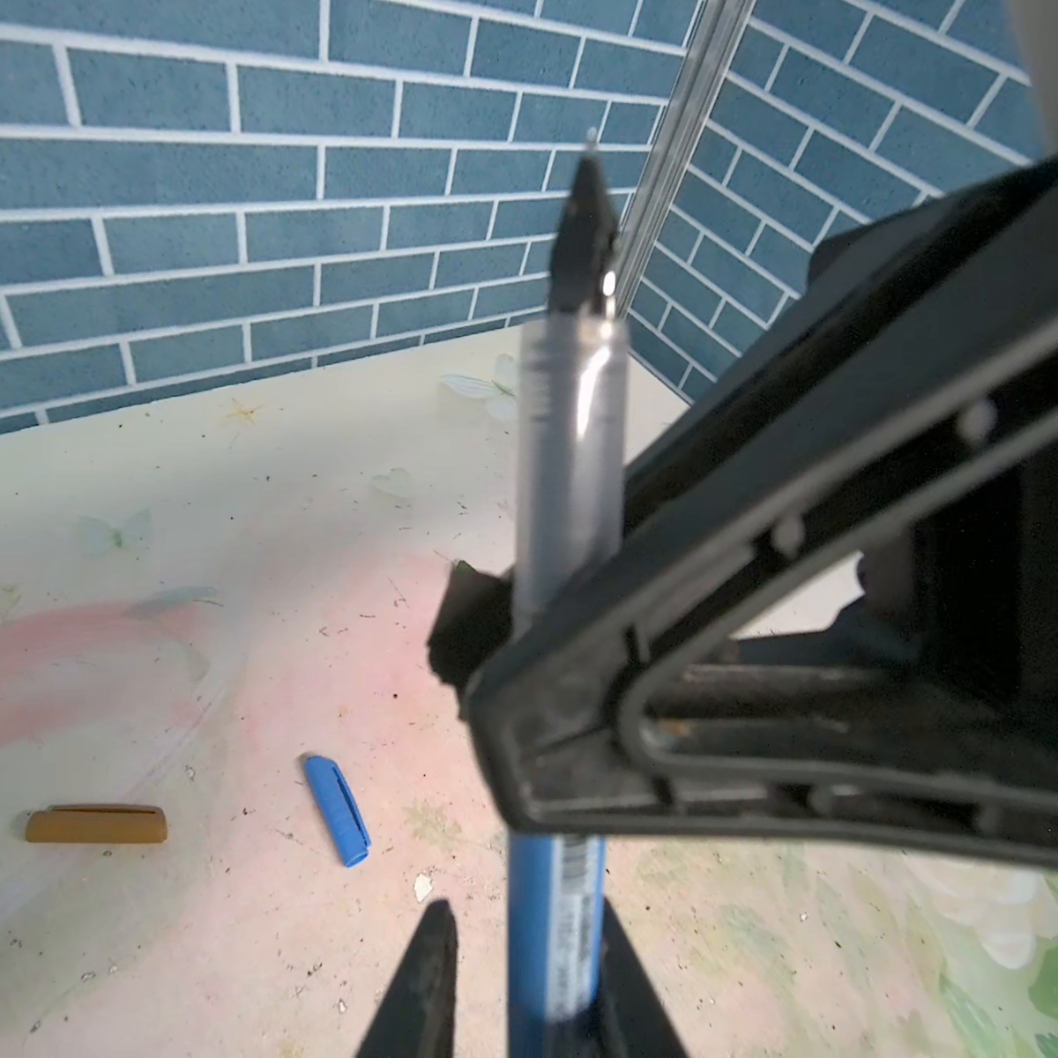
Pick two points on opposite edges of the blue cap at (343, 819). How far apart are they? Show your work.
Real span: about 6.0 cm
Opposite edges: (315, 755), (362, 861)
Apparent span = sqrt((362 - 315)^2 + (861 - 755)^2) = 116 px
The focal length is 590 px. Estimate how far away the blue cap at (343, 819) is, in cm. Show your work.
Distance = focal length * real span / apparent span = 590 * 6.0 / 116 = 30.5 cm
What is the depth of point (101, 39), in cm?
32.2
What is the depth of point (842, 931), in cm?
36.6
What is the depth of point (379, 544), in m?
0.447
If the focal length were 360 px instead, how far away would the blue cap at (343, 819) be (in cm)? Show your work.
Distance = focal length * real span / apparent span = 360 * 6.0 / 116 = 18.6 cm
